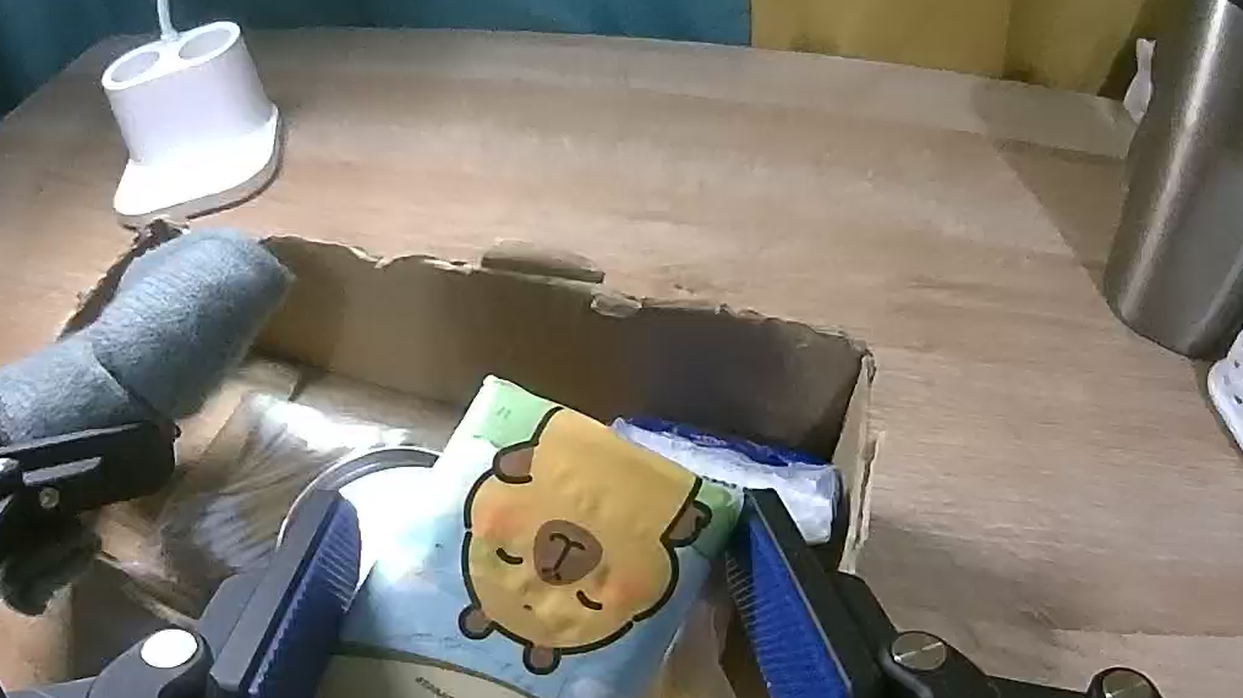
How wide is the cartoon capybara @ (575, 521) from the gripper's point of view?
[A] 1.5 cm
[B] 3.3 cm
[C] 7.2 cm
[B] 3.3 cm
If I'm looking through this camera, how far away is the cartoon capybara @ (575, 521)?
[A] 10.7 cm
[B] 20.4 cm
[A] 10.7 cm
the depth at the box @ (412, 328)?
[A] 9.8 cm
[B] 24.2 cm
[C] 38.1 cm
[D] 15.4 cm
[B] 24.2 cm
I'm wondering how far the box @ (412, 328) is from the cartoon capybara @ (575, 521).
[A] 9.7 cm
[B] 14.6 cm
[B] 14.6 cm
